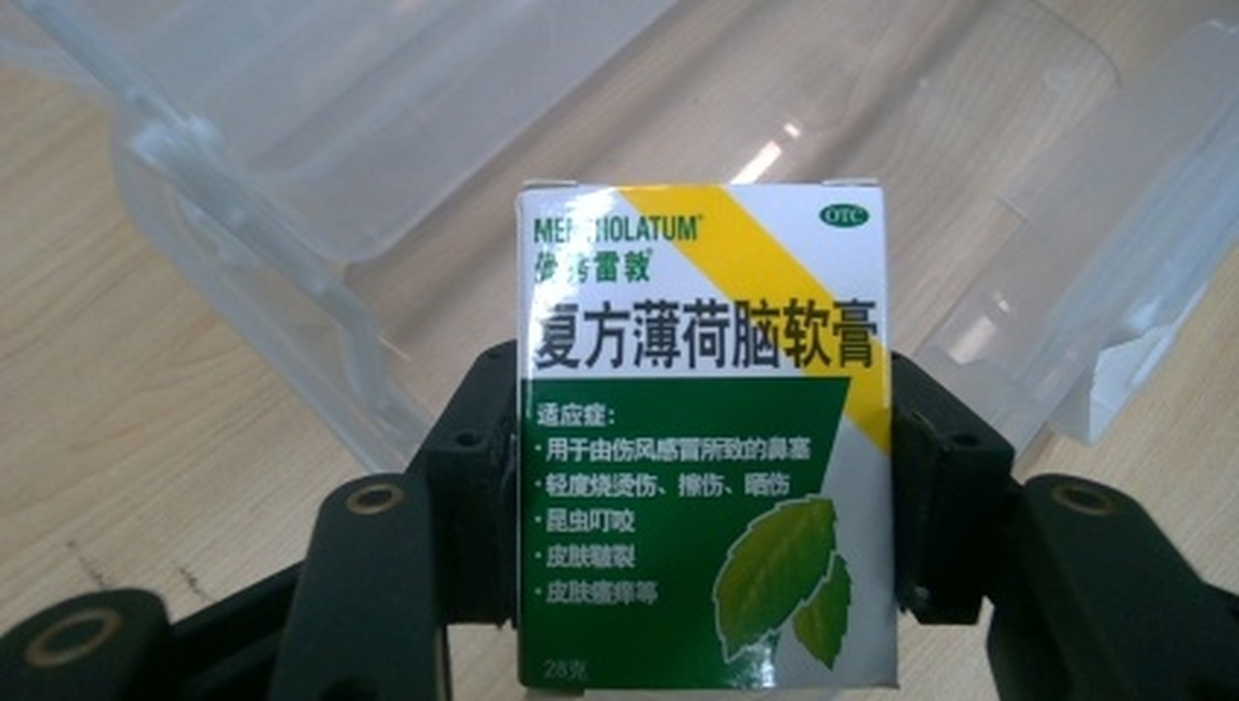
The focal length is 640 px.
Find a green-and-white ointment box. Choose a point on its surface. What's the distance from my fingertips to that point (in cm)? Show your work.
Where the fingertips would meet: at (673, 393), depth ~ 11.4 cm
Green-and-white ointment box: at (708, 553), depth ~ 7.8 cm
Forward = object depth - fingertip depth = 7.8 - 11.4 = -3.6 cm
Right of the fingertips ~ 0.1 cm
Down from the fingertips ~ 1.8 cm
Distance = sqrt(forward**2 + right**2 + down**2) = sqrt((-3.6)**2 + 0.1**2 + 1.8**2) = 4.0 cm
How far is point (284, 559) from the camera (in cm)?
20.5
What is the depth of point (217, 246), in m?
0.232
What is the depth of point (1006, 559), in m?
0.071
